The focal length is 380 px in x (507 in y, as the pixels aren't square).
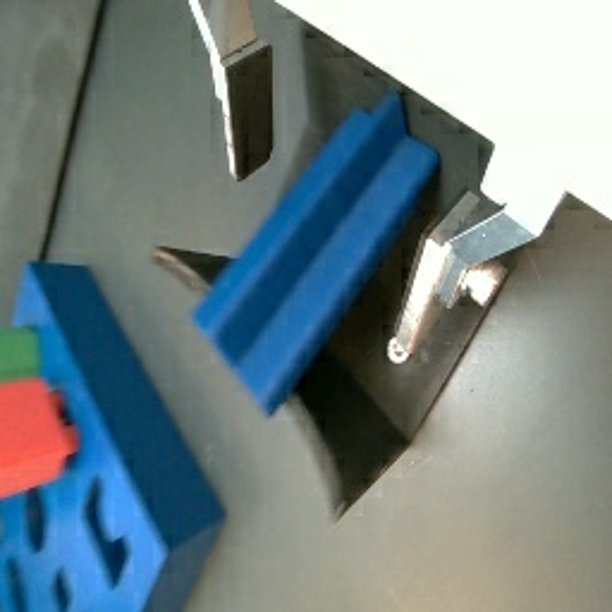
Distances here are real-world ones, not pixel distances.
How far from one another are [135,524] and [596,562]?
0.759ft

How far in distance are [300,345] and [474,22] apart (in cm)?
8.5

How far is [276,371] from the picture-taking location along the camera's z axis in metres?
0.13

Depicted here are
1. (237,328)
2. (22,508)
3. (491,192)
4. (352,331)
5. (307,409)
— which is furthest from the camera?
(22,508)

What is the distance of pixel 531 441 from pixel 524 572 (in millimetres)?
42

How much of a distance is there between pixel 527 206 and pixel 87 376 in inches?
10.91

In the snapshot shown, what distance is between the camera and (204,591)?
10.41 inches

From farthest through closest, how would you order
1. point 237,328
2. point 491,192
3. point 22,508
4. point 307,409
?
point 22,508, point 307,409, point 237,328, point 491,192

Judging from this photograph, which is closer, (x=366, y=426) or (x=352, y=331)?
(x=366, y=426)

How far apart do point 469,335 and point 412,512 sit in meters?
0.07

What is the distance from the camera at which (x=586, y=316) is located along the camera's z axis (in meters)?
0.14

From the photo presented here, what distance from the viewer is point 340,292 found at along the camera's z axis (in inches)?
5.26

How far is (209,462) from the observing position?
262 mm

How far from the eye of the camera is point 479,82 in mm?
67

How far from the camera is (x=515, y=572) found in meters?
0.16

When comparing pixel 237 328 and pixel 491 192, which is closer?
pixel 491 192

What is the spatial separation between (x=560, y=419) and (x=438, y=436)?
0.161 feet

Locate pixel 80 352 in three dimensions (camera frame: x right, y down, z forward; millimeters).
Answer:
(-163, 25, 277)

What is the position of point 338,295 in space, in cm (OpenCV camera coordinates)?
(1.4, -0.4, 13.3)

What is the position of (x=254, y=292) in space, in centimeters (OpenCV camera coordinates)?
(-1.5, -0.4, 12.8)

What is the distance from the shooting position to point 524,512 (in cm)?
15.7

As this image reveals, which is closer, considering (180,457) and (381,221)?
(381,221)

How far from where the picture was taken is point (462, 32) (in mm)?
65
